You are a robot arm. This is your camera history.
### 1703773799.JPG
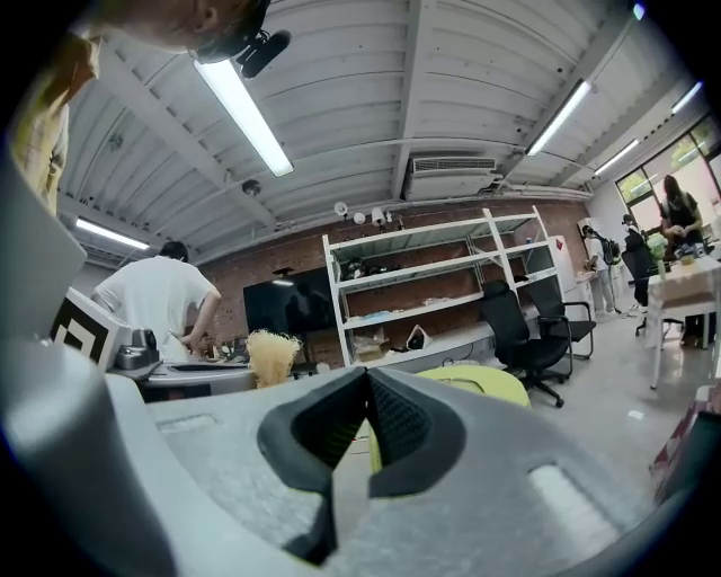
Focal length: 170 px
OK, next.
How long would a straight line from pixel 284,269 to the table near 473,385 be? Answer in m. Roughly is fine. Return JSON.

{"value_m": 2.2}

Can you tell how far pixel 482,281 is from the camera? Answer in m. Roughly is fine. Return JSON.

{"value_m": 2.3}

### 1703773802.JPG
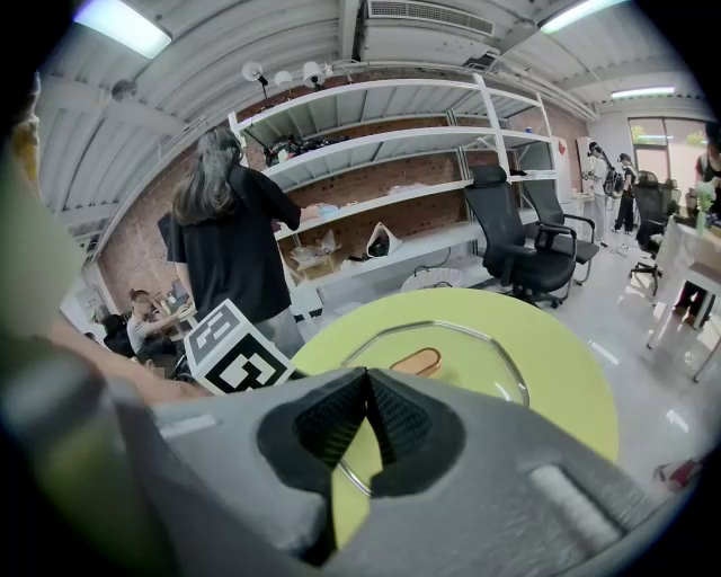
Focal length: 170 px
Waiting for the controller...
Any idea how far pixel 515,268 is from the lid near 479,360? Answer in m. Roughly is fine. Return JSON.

{"value_m": 1.0}

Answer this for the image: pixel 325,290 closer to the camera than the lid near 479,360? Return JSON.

{"value": false}

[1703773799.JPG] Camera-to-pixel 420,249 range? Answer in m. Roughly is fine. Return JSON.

{"value_m": 2.5}

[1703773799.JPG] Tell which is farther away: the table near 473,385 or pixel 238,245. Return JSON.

{"value": "pixel 238,245"}

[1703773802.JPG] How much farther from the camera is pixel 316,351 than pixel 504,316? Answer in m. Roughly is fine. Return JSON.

{"value_m": 0.1}

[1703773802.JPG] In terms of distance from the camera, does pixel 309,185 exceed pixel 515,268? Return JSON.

{"value": true}

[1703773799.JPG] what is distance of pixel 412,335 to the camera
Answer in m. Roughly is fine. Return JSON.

{"value_m": 1.9}

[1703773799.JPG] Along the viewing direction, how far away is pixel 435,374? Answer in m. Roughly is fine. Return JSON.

{"value_m": 0.8}

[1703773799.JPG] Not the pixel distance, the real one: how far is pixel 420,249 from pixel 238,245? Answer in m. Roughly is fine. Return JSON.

{"value_m": 3.1}

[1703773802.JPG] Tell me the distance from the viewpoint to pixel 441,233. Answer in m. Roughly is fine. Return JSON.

{"value_m": 1.5}

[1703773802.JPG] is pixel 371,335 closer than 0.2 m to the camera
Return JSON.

{"value": false}

